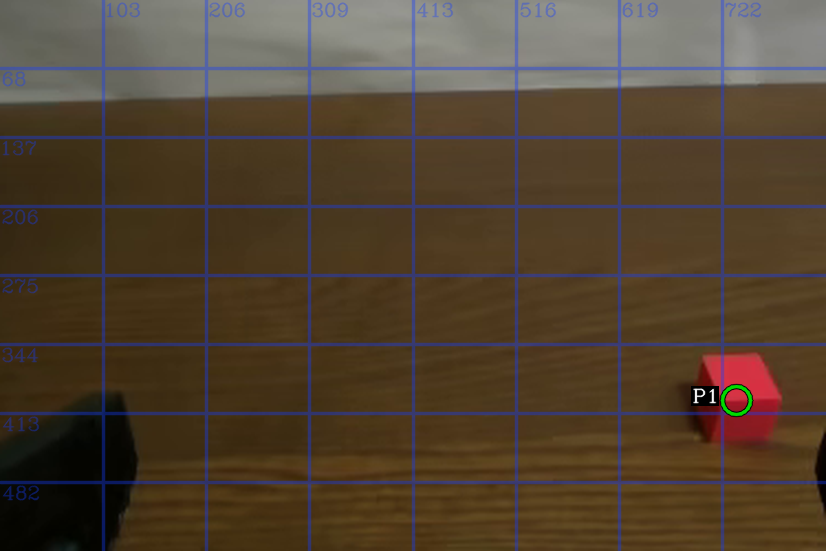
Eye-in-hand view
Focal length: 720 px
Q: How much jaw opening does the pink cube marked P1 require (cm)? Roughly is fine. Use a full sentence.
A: From the image, the width of the pink cube marked P1 is estimated at 4 centimetres.
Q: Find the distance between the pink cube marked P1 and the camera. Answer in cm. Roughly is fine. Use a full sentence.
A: The depth at the pink cube marked P1 is 30 centimetres.
